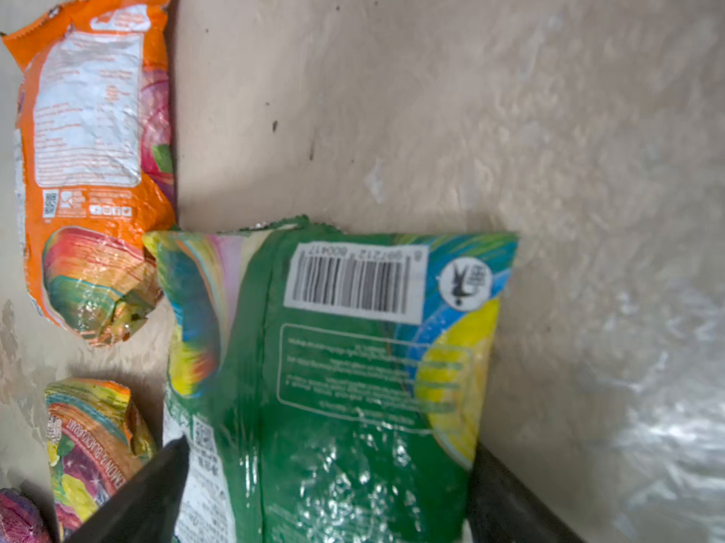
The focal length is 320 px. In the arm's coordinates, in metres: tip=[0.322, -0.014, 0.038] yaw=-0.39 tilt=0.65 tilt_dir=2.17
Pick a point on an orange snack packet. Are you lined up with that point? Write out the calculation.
Orange snack packet: at (93, 164)
Where the gripper would land, going straight down: (319, 462)
Gap right in the picture ≈ -0.099 m
Gap up in the picture ≈ 0.089 m
Picture right, in the arm's axes = (cos(yaw), sin(yaw)) = (cos(-0.39), sin(-0.39)) = (0.925, -0.380)
Picture up, in the arm's axes = (-sin(yaw), cos(yaw)) = (0.380, 0.925)
Move = gap right · picture right + gap up · picture up = -0.099 · (0.925, -0.380) + 0.089 · (0.380, 0.925) = (-0.058, 0.120) m
New position = tip + move = (0.322, -0.014) + (-0.058, 0.120) = (0.264, 0.106) m
Distance to move = √((-0.058)² + 0.120²) = 0.133 m
Lined up (within 0.02 m)? 0.133 ≥ 0.02, so no
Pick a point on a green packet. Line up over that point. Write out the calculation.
Green packet: at (333, 337)
Where the gripper would land, going straight down: (319, 462)
Gap right in the picture ≈ 0.010 m
Gap up in the picture ≈ 0.039 m
Picture right, in the arm's axes = (cos(yaw), sin(yaw)) = (cos(-0.39), sin(-0.39)) = (0.925, -0.380)
Picture up, in the arm's axes = (-sin(yaw), cos(yaw)) = (0.380, 0.925)
Move = gap right · picture right + gap up · picture up = 0.010 · (0.925, -0.380) + 0.039 · (0.380, 0.925) = (0.024, 0.032) m
New position = tip + move = (0.322, -0.014) + (0.024, 0.032) = (0.346, 0.018) m
Distance to move = √(0.024² + 0.032²) = 0.040 m
Lined up already (within 0.02 m)? 0.040 ≥ 0.02, so no
